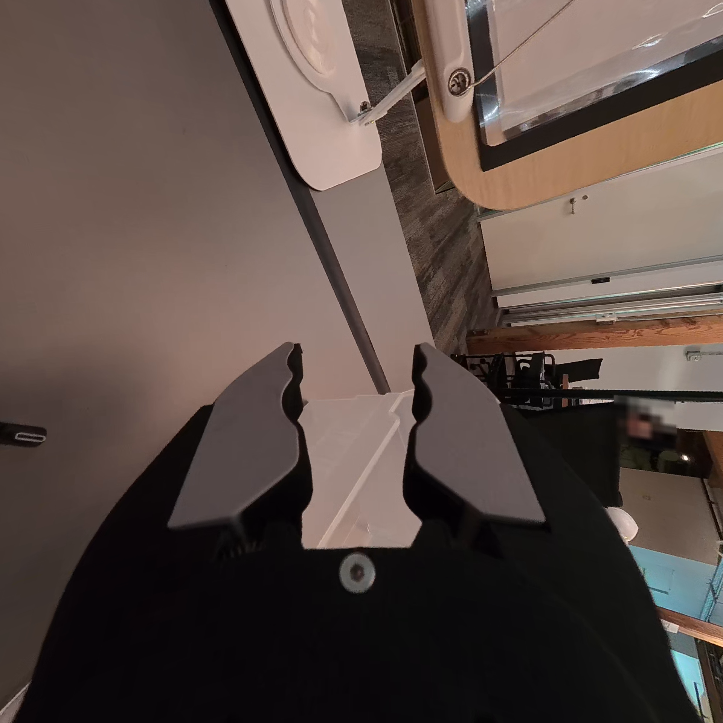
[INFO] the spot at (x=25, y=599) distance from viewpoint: 13 centimetres.
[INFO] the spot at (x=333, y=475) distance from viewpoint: 16 centimetres.
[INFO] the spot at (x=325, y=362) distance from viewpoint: 28 centimetres.
